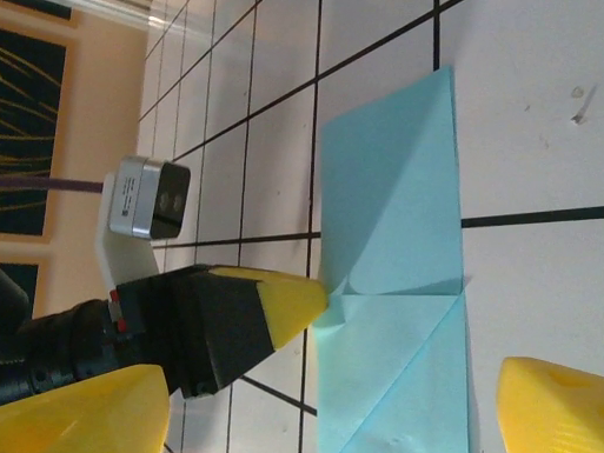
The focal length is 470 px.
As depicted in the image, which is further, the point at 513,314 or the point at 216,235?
the point at 216,235

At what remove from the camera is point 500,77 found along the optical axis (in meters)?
0.178

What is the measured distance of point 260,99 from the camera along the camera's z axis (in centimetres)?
36.1

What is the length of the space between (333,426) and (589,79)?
19.9 centimetres

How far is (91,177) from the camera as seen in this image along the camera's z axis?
2.480 feet

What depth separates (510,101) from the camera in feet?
0.568

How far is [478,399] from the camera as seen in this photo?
0.571 ft

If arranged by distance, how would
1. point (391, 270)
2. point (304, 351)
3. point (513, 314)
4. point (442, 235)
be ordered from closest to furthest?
1. point (513, 314)
2. point (442, 235)
3. point (391, 270)
4. point (304, 351)

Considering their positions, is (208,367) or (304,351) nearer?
(208,367)

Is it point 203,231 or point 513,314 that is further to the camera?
point 203,231

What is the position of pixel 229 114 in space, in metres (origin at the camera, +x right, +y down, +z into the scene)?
(-0.065, -0.100, 0.416)

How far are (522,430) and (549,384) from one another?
0.040ft

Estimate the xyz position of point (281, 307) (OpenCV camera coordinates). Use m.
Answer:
(-0.010, 0.040, 0.234)

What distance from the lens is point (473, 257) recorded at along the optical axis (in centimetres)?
18.1

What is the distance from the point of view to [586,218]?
0.146m

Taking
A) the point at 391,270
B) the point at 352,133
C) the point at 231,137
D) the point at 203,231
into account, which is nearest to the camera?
the point at 391,270

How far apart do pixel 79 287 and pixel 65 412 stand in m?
0.736

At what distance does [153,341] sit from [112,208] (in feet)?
0.224

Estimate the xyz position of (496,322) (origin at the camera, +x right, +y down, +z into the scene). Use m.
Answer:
(0.072, 0.036, 0.170)

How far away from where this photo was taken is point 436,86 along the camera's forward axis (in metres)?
0.206

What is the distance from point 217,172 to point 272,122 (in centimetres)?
10.5

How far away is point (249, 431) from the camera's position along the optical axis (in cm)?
32.7

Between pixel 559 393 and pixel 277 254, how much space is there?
252mm
